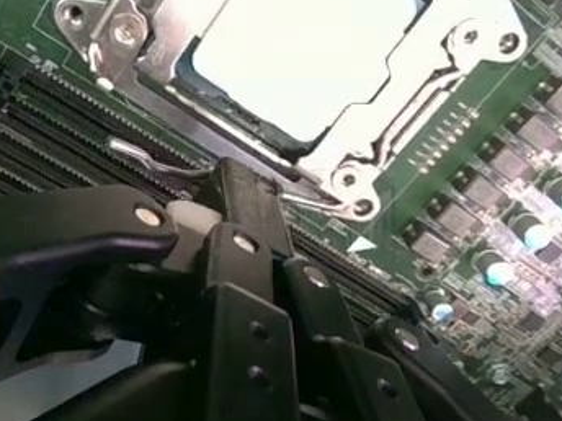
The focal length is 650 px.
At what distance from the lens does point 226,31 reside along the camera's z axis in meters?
0.155

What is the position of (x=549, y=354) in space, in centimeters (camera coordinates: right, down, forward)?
(9.0, 4.9, 23.1)

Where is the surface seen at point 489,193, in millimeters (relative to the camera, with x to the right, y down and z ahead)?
(57, -5, 189)

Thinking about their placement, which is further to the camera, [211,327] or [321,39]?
[321,39]

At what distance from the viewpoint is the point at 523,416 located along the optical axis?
23.8 centimetres

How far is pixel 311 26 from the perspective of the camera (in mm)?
158

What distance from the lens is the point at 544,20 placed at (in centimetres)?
17.7

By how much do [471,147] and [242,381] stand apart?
0.426 ft

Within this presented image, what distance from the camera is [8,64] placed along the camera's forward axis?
0.493ft

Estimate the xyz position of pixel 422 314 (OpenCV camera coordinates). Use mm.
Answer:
(43, 32, 207)

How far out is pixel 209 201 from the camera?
0.147 meters

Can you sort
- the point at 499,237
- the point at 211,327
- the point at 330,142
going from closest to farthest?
the point at 211,327 → the point at 330,142 → the point at 499,237

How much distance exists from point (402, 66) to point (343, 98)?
16 mm

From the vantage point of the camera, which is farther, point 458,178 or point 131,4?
point 458,178

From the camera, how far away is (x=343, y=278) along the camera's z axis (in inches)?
7.87

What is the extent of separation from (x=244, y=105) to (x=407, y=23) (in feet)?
0.144

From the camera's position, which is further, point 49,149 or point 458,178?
point 458,178

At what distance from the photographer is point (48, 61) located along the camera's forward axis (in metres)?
0.159

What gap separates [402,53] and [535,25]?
0.122ft

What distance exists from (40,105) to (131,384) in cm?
10.4

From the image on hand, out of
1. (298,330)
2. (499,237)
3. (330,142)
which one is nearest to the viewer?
(298,330)

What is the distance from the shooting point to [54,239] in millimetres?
91

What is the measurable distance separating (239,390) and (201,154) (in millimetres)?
106
